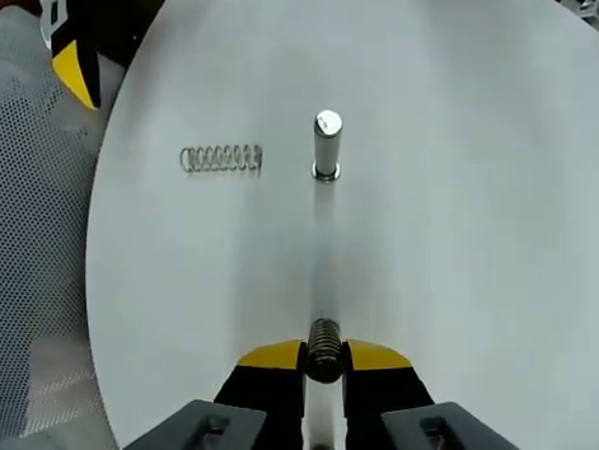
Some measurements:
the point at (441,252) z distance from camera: 14.5 cm
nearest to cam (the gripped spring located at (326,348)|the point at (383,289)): the gripped spring located at (326,348)
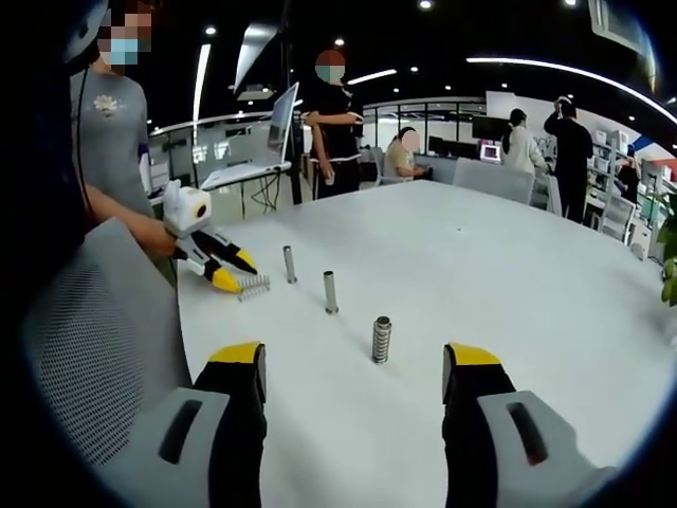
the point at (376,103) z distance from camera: 497.0 cm
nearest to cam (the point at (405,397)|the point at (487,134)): the point at (405,397)
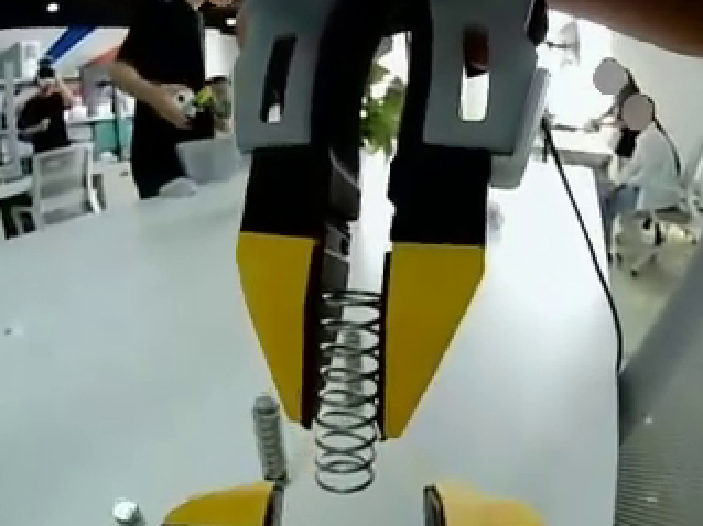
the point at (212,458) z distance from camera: 26.6 cm
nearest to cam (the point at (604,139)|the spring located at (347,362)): the spring located at (347,362)
